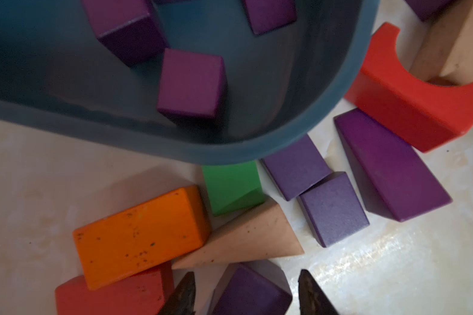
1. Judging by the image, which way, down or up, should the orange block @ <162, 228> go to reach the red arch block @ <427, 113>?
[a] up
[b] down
[a]
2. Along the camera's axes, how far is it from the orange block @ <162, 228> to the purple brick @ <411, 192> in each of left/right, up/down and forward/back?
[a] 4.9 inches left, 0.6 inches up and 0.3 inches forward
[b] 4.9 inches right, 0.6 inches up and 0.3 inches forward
[b]
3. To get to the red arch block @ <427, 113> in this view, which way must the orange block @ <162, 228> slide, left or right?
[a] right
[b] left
[a]
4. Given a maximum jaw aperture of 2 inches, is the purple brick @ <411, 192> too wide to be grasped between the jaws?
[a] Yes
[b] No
[b]
